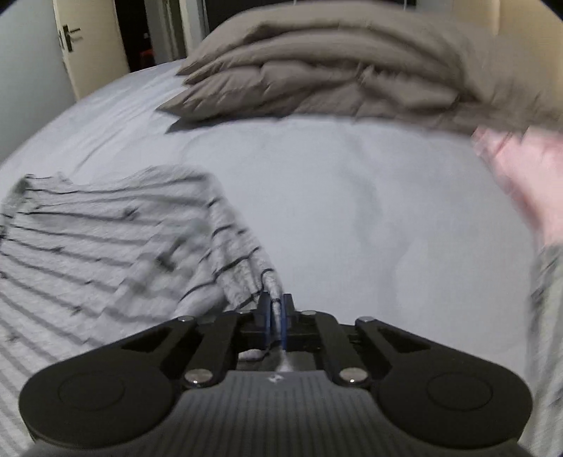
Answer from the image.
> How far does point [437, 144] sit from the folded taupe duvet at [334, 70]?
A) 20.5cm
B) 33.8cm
A
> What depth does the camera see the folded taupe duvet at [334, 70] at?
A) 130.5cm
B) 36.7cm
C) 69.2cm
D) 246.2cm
B
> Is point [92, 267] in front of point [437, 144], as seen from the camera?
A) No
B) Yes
B
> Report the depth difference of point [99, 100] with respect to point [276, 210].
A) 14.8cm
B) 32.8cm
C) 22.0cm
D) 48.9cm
D
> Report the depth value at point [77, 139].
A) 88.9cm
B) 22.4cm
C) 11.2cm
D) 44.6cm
D
